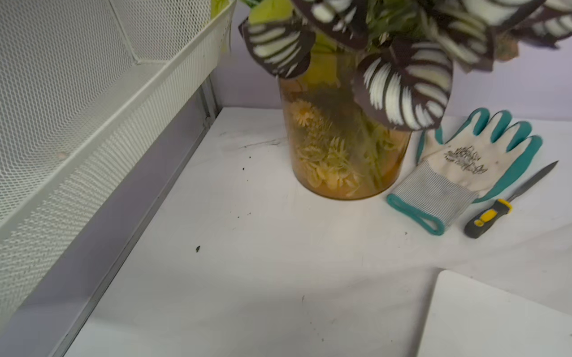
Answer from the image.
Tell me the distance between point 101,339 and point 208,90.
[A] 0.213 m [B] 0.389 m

B

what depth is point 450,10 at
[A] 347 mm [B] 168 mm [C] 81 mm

B

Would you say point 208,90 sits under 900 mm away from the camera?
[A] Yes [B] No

A

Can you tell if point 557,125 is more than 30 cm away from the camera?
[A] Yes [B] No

A

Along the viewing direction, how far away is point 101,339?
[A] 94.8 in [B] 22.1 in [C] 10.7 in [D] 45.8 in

C

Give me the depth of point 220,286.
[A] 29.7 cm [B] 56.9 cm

A

